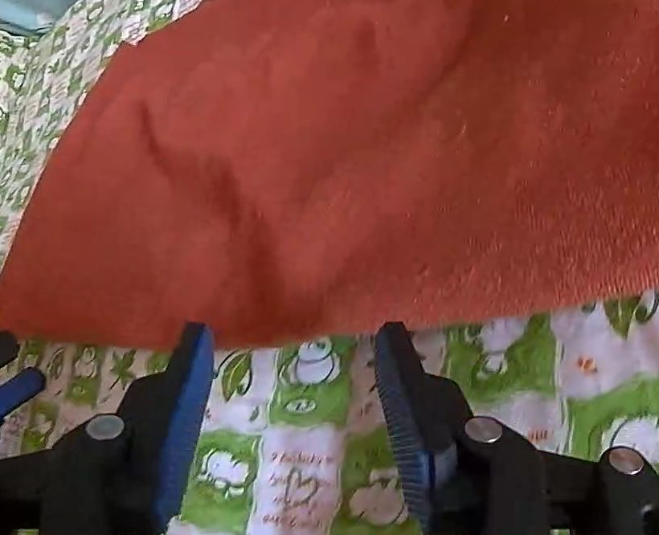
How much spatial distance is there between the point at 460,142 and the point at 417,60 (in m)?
0.068

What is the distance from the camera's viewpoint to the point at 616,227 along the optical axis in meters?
0.127

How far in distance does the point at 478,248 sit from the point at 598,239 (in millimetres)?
40

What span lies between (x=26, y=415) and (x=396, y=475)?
276mm

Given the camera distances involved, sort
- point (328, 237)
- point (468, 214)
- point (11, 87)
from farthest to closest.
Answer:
1. point (11, 87)
2. point (328, 237)
3. point (468, 214)

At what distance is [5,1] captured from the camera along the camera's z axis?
54.8 cm

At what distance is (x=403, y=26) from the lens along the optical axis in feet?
0.773

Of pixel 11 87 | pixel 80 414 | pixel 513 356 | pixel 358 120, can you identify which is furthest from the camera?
pixel 11 87

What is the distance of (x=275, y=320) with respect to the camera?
19.6cm

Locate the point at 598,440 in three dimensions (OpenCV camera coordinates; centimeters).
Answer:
(7.0, 4.6, 10.9)

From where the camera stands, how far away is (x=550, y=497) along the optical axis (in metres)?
0.071

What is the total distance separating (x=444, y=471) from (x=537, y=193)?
10.4cm

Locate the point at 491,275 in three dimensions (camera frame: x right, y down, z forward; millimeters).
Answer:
(51, 3, 150)

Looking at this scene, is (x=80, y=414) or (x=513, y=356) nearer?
(x=513, y=356)

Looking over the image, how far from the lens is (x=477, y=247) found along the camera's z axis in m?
0.156

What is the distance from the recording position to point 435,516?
7.0 centimetres

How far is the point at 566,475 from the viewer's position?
2.97 inches

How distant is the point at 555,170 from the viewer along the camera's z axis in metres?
0.147

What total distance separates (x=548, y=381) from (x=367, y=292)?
7.0 cm

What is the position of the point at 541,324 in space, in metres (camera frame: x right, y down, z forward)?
(0.063, 0.018, 0.137)

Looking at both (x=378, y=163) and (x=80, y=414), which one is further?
(x=80, y=414)

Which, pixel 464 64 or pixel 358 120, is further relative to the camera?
pixel 358 120

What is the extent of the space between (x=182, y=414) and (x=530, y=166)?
130 mm
